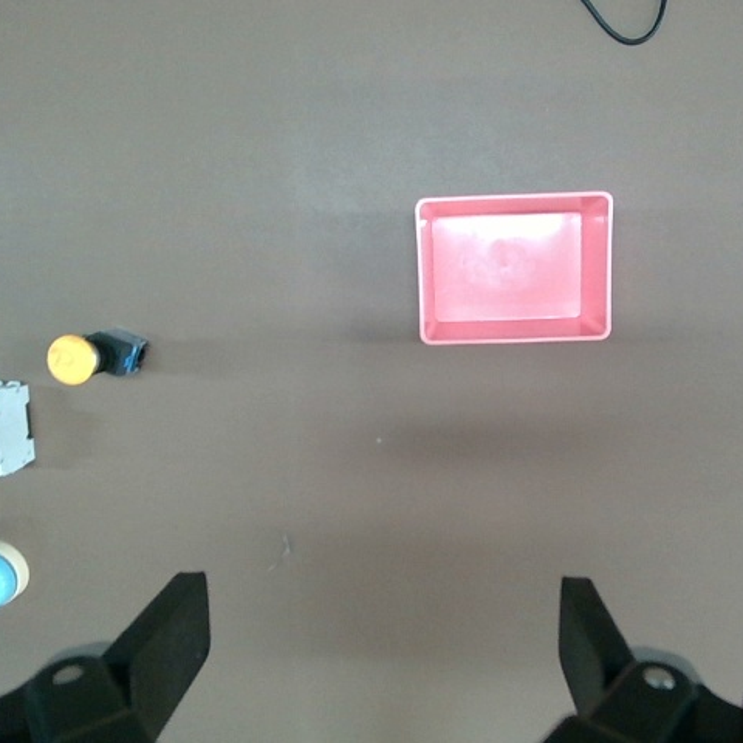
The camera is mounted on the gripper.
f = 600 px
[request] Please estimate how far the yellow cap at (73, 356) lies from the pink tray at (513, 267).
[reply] 35.8 centimeters
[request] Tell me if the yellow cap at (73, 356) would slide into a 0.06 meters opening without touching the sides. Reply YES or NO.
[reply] YES
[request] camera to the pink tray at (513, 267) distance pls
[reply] 50.7 centimeters
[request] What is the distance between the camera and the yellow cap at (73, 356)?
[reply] 46.1 centimeters
